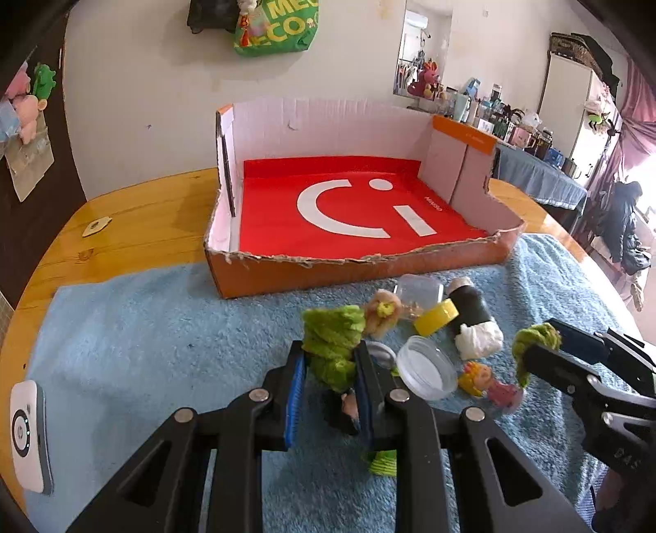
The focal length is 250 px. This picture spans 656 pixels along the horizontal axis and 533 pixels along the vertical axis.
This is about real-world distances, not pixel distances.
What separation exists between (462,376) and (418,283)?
6.9 cm

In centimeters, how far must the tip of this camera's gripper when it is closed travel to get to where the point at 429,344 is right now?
6.4

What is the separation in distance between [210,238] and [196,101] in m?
1.16

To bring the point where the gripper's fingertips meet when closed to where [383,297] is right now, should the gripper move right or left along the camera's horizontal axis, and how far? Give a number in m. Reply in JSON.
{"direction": "right", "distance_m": 0.034}

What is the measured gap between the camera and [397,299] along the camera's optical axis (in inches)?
5.97

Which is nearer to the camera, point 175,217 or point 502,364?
point 502,364

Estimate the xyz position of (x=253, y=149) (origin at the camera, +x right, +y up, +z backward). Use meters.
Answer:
(-0.094, 0.167, -0.271)

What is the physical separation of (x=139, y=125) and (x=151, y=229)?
1.12 meters

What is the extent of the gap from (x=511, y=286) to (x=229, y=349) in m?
0.24

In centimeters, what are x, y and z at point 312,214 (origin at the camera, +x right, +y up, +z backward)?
(-1.7, 7.0, -24.6)

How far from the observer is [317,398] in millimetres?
126

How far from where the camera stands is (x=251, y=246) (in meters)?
0.20

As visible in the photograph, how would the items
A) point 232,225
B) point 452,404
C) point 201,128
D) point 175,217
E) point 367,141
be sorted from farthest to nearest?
point 201,128, point 367,141, point 175,217, point 232,225, point 452,404

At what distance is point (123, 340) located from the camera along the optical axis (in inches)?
5.20

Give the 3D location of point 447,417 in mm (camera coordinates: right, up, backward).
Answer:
(40, -45, -68)

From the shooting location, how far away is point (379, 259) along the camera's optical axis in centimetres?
14.6

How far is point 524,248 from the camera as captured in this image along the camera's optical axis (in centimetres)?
24.8

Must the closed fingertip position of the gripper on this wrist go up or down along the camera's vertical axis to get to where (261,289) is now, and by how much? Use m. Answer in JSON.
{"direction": "up", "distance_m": 0.031}

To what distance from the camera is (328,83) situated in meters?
0.90

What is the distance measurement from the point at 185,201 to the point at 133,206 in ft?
0.33

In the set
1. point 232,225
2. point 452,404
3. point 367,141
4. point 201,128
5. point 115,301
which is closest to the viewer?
point 452,404

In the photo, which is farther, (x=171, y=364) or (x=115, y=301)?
(x=115, y=301)

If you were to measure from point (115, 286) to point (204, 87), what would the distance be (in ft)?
3.68

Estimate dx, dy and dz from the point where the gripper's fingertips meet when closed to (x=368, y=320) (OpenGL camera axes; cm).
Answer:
(2.5, 1.3, -2.1)

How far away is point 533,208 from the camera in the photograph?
383 mm

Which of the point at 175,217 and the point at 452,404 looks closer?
the point at 452,404

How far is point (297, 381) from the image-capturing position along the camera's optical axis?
0.09 meters
